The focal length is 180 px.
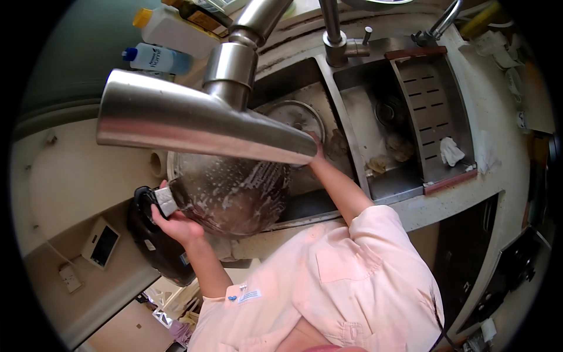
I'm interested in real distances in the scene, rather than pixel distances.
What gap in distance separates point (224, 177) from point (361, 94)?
21.44 inches

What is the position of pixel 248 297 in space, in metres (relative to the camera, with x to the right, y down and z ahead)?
(-0.057, 0.185, 0.234)

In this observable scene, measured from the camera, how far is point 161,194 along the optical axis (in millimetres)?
268

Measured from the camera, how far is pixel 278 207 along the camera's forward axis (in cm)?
42.3

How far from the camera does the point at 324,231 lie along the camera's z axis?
382 mm

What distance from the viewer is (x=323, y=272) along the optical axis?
0.22 metres

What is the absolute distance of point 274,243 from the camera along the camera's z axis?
52.3 cm

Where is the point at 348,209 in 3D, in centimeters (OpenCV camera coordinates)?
(12.6, 6.0, 34.2)

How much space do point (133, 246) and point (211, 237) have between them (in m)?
0.33

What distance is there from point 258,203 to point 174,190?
7.11 inches

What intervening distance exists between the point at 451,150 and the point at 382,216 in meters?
0.34

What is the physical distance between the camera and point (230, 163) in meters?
0.32

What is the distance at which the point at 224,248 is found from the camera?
56.5cm

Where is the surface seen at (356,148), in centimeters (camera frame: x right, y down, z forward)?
(16.6, -7.2, 39.0)

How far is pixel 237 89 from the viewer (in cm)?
7.5

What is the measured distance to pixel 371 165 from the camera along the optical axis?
1.879 ft
